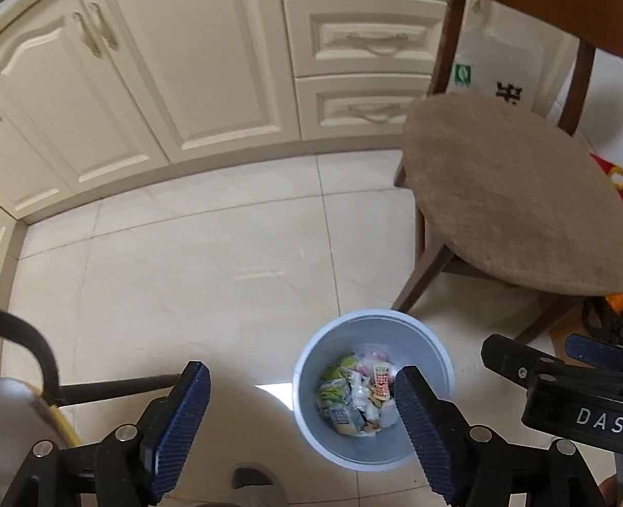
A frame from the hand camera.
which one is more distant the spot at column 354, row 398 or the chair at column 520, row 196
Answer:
That would be the spot at column 354, row 398.
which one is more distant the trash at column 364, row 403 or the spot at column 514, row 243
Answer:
That would be the trash at column 364, row 403.
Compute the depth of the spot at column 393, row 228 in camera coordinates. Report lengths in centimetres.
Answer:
I'd estimate 86.3 cm.
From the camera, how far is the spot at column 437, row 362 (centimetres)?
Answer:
Estimated at 47.3 cm.
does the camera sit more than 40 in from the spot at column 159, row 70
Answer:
No
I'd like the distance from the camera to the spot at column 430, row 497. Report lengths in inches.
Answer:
22.0 in or so.
